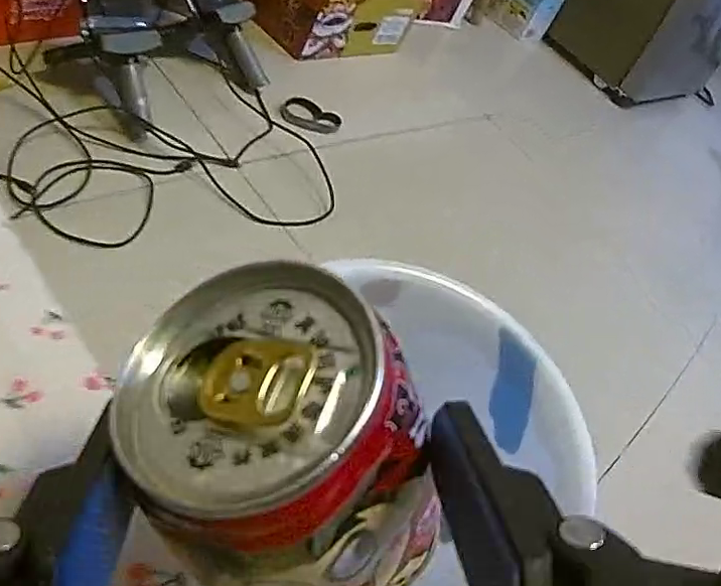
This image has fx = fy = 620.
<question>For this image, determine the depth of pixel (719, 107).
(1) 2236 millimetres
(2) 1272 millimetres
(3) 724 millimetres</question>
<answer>1</answer>
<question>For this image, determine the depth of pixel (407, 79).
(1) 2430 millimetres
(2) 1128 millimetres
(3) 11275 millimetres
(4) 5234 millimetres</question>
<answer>2</answer>
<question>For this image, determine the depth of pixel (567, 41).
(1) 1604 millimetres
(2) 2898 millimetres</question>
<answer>1</answer>
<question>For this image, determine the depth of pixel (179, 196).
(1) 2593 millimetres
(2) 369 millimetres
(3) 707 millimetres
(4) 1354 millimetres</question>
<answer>3</answer>
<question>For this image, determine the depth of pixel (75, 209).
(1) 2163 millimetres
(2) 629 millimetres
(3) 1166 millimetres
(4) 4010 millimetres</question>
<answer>2</answer>
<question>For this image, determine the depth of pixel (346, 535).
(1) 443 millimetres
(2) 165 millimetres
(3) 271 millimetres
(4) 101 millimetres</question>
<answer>4</answer>
